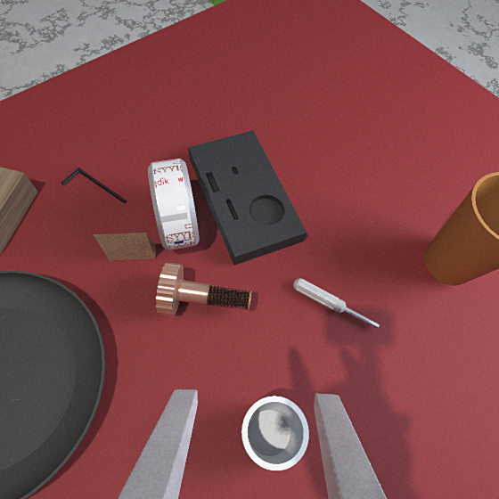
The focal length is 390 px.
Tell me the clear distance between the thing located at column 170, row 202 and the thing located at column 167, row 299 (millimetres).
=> 13
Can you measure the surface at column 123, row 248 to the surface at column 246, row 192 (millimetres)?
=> 139
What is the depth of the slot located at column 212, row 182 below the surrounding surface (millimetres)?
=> 8
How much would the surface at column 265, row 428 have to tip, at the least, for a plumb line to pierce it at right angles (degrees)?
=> 0
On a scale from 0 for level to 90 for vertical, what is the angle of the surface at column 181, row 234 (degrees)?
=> 73
